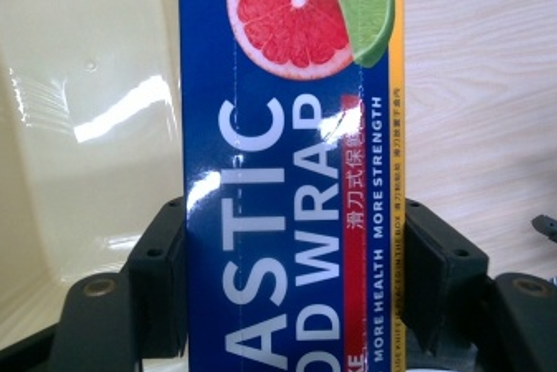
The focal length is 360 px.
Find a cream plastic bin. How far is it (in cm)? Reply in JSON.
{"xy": [43, 139], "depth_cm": 30.1}
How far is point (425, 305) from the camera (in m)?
0.077
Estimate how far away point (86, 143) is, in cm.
30.8
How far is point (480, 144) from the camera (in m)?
0.396
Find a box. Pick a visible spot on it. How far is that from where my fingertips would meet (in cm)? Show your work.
Where the fingertips would meet: pixel (285, 222), depth: about 11.4 cm
Box: pixel (291, 63), depth: about 8.1 cm
Ahead = object depth - fingertip depth = 8.1 - 11.4 = -3.3 cm
Right of the fingertips: about -0.1 cm
Down from the fingertips: about -3.8 cm
Distance = sqrt(ahead^2 + right^2 + down^2) = sqrt((-3.3)^2 + (-0.1)^2 + (-3.8)^2) = 5.0 cm
